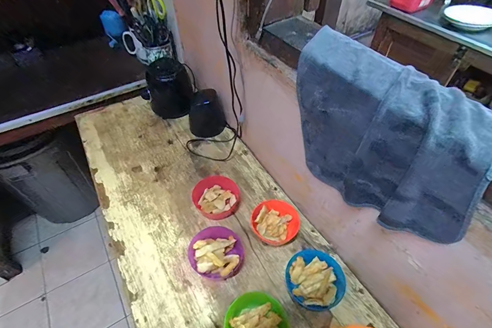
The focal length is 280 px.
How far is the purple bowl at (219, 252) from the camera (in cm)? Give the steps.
Endpoints: (187, 252), (244, 252)
Physical span ≈ 12.6 cm
Span in the image = 244 − 187 = 57 px
Depth = focal length × physical span ÷ span in the image = 280 × 12.6 ÷ 57 = 61.9 cm
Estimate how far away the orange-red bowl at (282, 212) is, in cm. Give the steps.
Endpoints: (250, 222), (300, 222)
Physical span ≈ 11.9 cm
Span in the image = 300 − 250 = 50 px
Depth = focal length × physical span ÷ span in the image = 280 × 11.9 ÷ 50 = 66.6 cm
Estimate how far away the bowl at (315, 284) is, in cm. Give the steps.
Endpoints: (315, 249), (315, 311)
Physical span ≈ 12.9 cm
Span in the image = 311 − 249 = 62 px
Depth = focal length × physical span ÷ span in the image = 280 × 12.9 ÷ 62 = 58.3 cm
